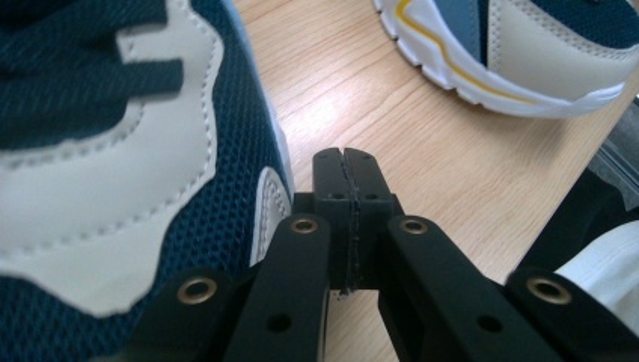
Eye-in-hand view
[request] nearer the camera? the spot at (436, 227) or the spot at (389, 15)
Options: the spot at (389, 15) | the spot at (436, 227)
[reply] the spot at (436, 227)
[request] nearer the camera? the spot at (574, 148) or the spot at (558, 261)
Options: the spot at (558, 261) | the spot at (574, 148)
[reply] the spot at (574, 148)
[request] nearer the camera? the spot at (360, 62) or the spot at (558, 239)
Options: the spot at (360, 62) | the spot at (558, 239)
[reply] the spot at (360, 62)
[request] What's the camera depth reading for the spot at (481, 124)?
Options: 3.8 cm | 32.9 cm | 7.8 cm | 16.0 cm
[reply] 16.0 cm
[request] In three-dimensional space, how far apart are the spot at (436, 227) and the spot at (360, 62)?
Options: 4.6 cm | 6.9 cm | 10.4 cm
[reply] 10.4 cm
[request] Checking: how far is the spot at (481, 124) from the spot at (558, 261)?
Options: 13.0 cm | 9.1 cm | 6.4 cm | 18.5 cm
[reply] 13.0 cm
